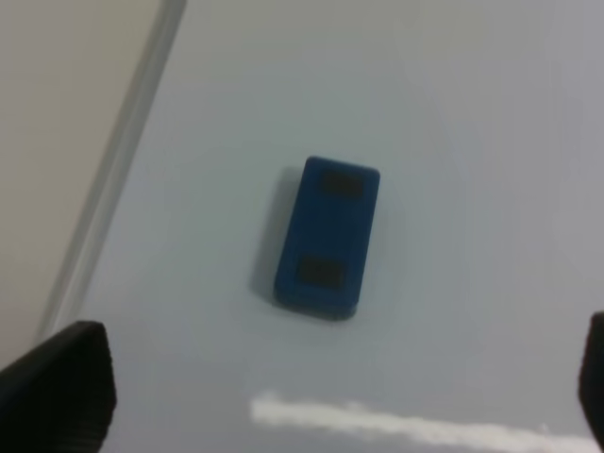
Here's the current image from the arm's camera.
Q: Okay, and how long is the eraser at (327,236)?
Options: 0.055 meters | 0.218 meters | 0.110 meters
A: 0.110 meters
